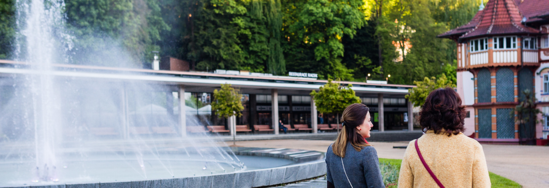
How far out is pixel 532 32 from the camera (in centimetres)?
2716

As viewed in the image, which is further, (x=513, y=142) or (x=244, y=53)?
(x=244, y=53)

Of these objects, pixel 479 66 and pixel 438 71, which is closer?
pixel 479 66

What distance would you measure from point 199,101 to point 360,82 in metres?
15.0

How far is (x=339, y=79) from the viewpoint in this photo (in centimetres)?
2877

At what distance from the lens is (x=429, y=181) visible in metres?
2.96

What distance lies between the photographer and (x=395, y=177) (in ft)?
35.1

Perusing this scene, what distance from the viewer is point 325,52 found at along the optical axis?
48188 mm

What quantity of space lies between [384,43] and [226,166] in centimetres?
4267

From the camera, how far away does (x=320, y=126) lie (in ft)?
148

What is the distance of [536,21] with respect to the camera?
90.0ft

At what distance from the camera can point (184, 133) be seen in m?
34.7

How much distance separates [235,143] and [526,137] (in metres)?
17.8

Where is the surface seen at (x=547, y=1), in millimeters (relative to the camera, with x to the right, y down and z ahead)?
(17245, -5814, 28656)

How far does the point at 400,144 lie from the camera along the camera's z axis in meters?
25.5

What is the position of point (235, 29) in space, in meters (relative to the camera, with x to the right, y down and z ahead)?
(-3.82, -6.32, 44.38)

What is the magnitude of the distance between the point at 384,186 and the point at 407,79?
169 ft

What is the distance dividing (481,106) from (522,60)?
140 inches

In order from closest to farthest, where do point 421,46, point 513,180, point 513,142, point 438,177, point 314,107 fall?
point 438,177 → point 513,180 → point 513,142 → point 314,107 → point 421,46

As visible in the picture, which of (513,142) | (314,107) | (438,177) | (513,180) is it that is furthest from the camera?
(314,107)

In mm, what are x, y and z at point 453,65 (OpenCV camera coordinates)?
(20569, -3229, 51938)

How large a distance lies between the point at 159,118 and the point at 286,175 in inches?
1194

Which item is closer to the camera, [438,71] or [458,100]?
[458,100]
